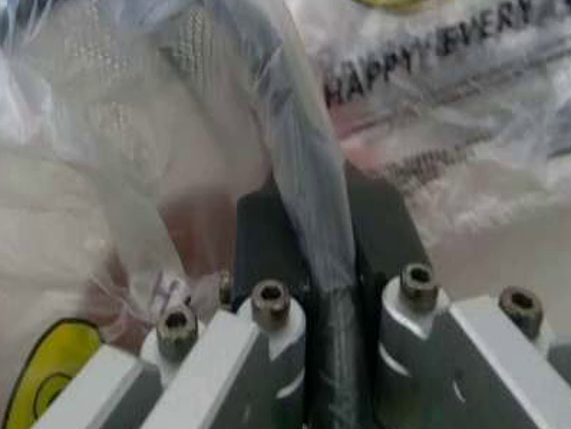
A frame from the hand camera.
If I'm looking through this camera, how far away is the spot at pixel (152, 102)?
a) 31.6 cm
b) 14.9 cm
b) 14.9 cm
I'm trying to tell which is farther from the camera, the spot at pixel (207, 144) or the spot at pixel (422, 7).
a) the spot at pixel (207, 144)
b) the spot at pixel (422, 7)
b) the spot at pixel (422, 7)
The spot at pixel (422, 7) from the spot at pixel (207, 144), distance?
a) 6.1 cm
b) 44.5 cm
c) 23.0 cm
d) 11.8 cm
c) 23.0 cm
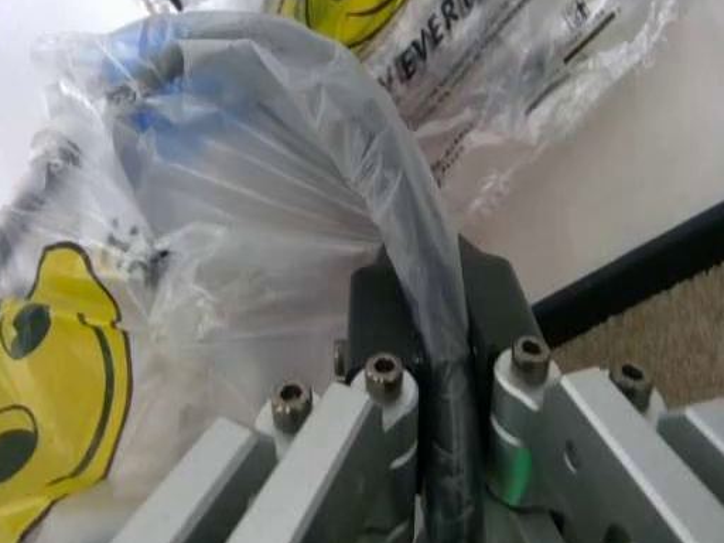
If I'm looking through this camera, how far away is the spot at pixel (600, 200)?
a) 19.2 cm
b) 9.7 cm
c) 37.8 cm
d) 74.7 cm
c) 37.8 cm
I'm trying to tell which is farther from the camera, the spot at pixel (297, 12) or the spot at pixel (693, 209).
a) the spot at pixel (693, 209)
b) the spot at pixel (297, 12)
a) the spot at pixel (693, 209)
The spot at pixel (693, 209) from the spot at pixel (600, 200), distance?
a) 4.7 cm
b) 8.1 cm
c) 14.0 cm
b) 8.1 cm
